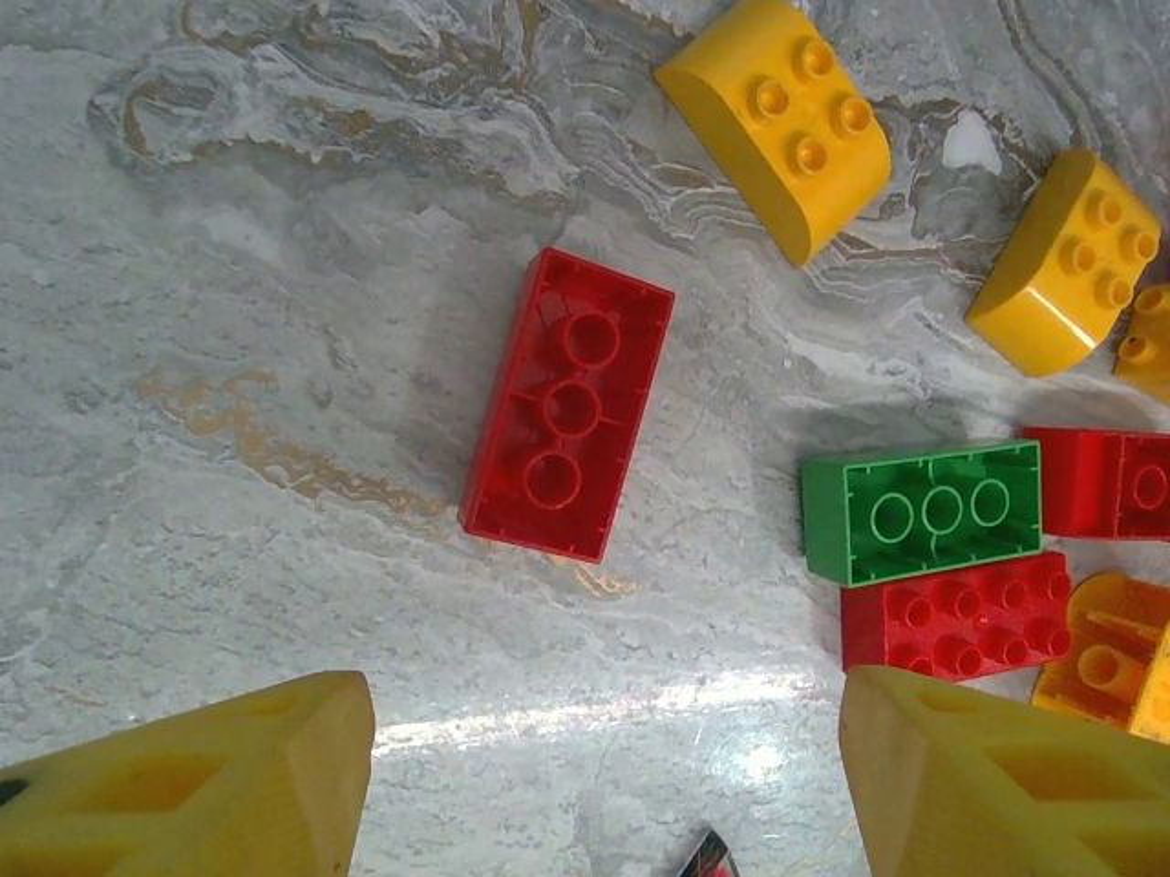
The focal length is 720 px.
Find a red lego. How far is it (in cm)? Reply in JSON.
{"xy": [567, 404], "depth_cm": 16.2}
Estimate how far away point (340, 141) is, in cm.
16.2
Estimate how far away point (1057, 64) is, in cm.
21.8
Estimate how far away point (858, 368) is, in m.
0.204
